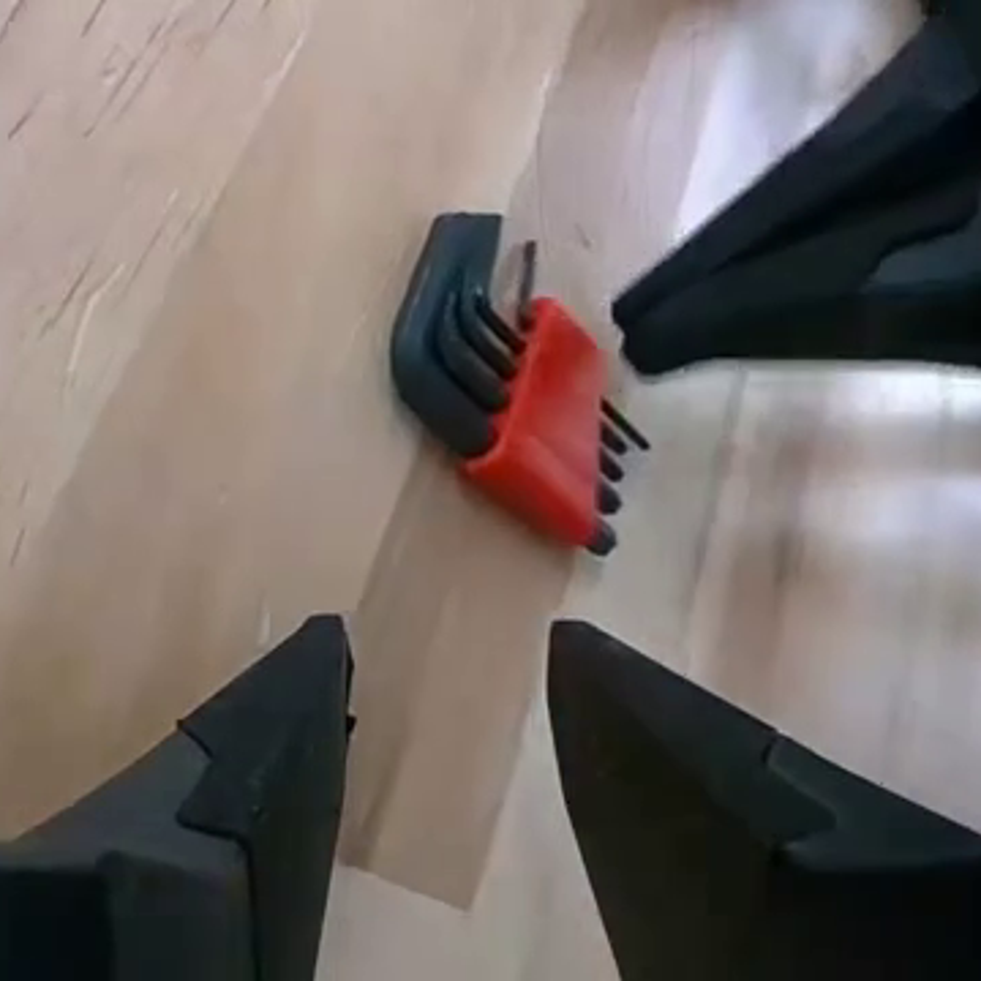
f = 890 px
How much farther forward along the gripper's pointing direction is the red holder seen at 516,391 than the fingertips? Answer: around 1.7in
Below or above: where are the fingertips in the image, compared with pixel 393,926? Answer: above
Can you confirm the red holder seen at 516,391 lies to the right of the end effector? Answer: yes
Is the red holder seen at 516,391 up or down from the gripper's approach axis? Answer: up
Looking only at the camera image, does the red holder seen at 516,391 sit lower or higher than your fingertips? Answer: higher
